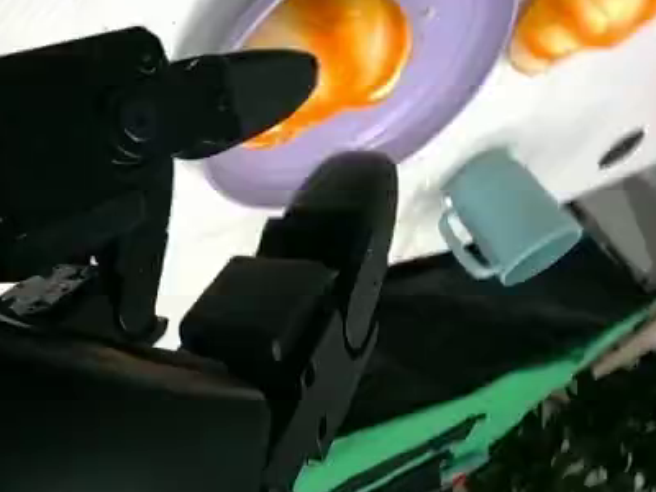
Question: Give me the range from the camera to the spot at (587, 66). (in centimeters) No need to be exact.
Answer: 52 centimeters.

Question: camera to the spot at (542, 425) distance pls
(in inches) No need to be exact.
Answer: 145 inches.

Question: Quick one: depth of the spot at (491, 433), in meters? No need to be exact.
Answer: 1.31 meters.

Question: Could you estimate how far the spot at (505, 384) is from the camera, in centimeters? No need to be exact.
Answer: 98 centimeters.

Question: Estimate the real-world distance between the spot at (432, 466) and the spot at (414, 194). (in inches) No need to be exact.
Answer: 35 inches.

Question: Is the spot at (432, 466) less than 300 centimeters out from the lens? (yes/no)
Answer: Yes.

